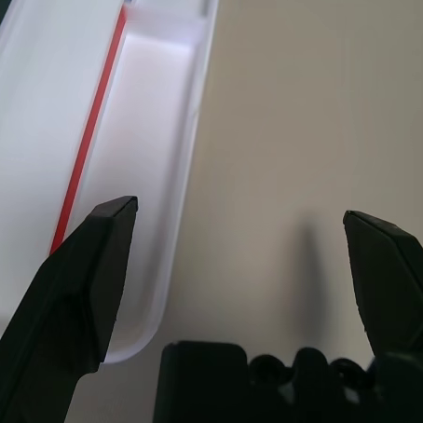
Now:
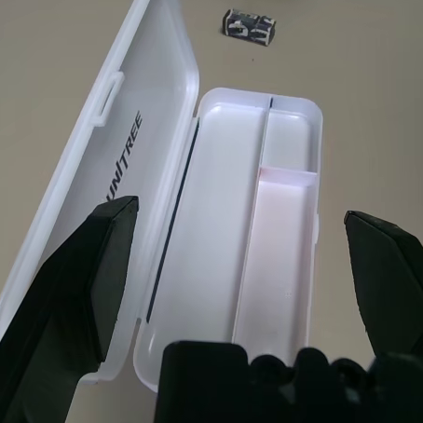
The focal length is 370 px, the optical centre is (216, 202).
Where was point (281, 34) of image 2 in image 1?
out of view
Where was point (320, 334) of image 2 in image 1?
hidden
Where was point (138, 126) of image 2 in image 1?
out of view
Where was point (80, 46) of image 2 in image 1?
out of view
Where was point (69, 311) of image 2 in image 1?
on the gripper
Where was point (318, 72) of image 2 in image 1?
[397, 9]
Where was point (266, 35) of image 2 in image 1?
out of view
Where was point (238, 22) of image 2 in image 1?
out of view
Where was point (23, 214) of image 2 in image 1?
out of view
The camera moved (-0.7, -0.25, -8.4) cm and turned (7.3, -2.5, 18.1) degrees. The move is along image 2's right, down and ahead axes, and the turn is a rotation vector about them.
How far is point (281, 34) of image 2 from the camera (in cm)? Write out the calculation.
Match in image 1: out of view, so can't triangulate
Depth: about 31.8 cm
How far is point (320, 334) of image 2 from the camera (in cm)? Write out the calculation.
Match in image 1: hidden, so can't triangulate
Depth: about 19.8 cm
